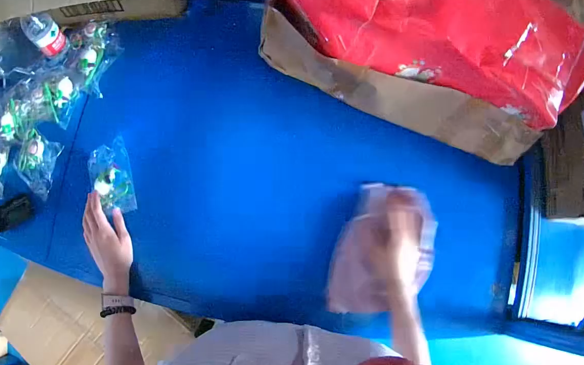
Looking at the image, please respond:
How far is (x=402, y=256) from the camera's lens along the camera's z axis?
1.567 ft

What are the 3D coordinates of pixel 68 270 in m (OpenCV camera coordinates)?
(-0.467, 0.196, 0.526)

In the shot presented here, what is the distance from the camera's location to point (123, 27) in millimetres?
516

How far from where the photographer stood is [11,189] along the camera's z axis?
439 mm

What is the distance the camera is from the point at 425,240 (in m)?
0.492

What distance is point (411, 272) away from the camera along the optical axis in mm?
477

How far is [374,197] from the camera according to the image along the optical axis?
529 mm

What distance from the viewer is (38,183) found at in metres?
0.441

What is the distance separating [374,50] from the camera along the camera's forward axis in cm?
36.9

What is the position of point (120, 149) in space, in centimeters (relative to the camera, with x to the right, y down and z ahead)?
(-28.1, -5.5, 46.0)

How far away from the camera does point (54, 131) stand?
0.471 m

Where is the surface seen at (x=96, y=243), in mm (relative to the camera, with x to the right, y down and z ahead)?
(-306, 100, 423)
